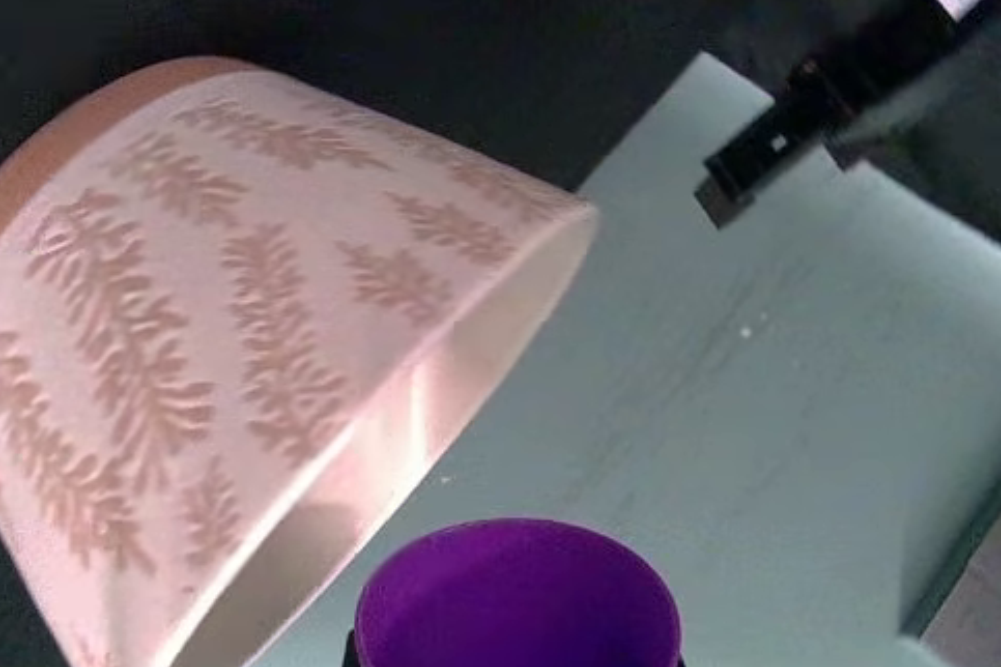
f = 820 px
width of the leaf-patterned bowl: 0.098 meters
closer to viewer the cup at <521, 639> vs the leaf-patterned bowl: The leaf-patterned bowl
